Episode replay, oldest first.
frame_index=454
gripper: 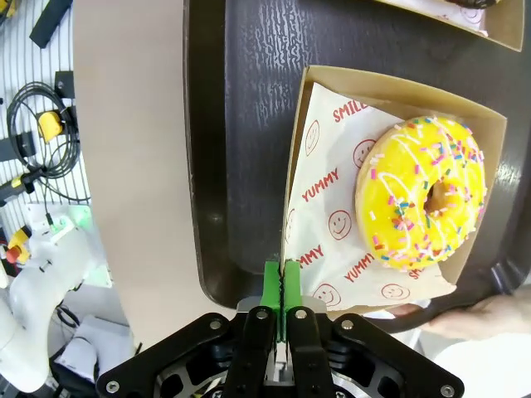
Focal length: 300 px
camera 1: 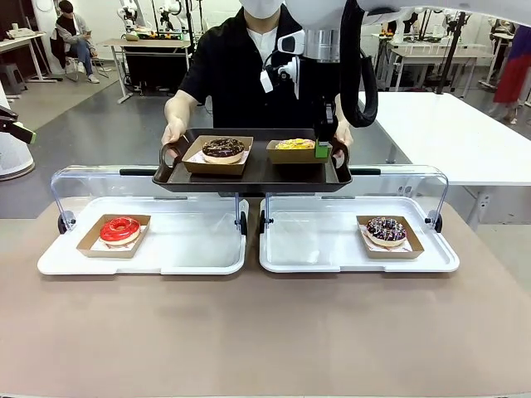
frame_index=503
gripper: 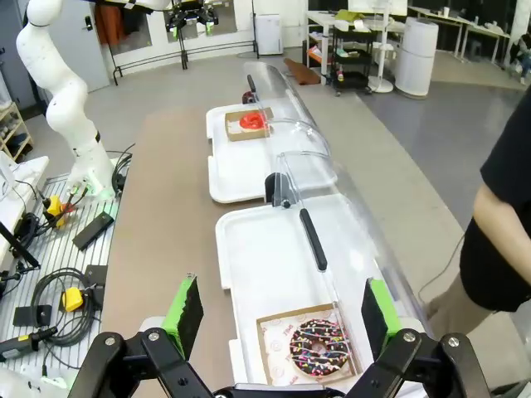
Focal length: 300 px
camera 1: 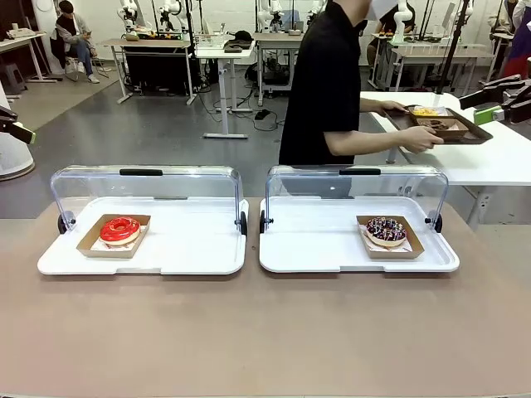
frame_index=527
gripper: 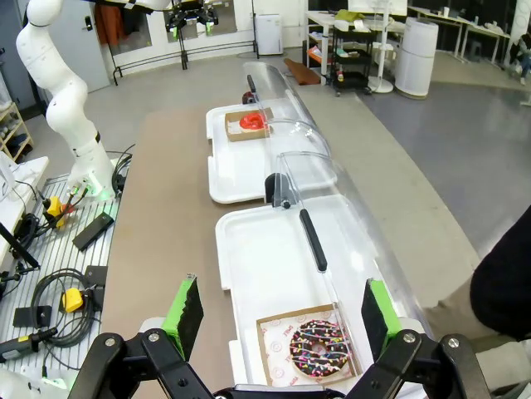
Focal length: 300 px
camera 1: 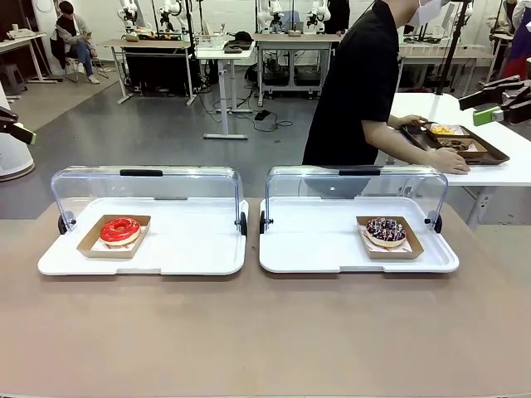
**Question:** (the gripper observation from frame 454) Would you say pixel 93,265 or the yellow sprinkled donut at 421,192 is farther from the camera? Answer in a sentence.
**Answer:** When pixel 93,265 and the yellow sprinkled donut at 421,192 are compared by camera distance, the farther is pixel 93,265.

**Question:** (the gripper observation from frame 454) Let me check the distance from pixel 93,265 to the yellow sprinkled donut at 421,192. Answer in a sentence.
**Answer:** The distance of pixel 93,265 from the yellow sprinkled donut at 421,192 is about 74.3 centimetres.

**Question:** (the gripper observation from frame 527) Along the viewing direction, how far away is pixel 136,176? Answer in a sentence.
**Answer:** Pixel 136,176 sits 79.5 centimetres from the camera.

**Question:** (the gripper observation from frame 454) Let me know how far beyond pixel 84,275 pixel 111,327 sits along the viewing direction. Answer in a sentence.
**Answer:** The depth gap between pixel 84,275 and the farther pixel 111,327 is 117.7 centimetres.

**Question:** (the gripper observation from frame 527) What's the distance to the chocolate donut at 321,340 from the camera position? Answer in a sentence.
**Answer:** The chocolate donut at 321,340 has a depth from the camera of 42.4 centimetres.

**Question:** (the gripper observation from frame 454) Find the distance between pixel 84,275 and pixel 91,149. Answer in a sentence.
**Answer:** Taking depth into account, pixel 84,275 and pixel 91,149 are 38.5 centimetres apart.

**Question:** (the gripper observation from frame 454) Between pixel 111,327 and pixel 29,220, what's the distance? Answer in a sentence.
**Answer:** Measured in 3D, the distance from pixel 111,327 to pixel 29,220 is 150.3 centimetres.

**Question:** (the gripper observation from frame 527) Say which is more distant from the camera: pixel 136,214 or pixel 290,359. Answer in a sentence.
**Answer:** Comparing how far pixel 136,214 and pixel 290,359 are from the camera, the farther is pixel 136,214.

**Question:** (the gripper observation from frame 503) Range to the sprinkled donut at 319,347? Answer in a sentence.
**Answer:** The sprinkled donut at 319,347 lies at roughly 41.9 centimetres from the camera.

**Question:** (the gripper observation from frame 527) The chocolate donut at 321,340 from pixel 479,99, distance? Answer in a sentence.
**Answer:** The segment joining the chocolate donut at 321,340 and pixel 479,99 has a length of 400.6 centimetres.

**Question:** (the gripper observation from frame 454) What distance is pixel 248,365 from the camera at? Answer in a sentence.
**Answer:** From the lens, pixel 248,365 is about 8.0 centimetres away.

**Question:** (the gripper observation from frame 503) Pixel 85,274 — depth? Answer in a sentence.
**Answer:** Pixel 85,274 sits 72.8 centimetres from the camera.

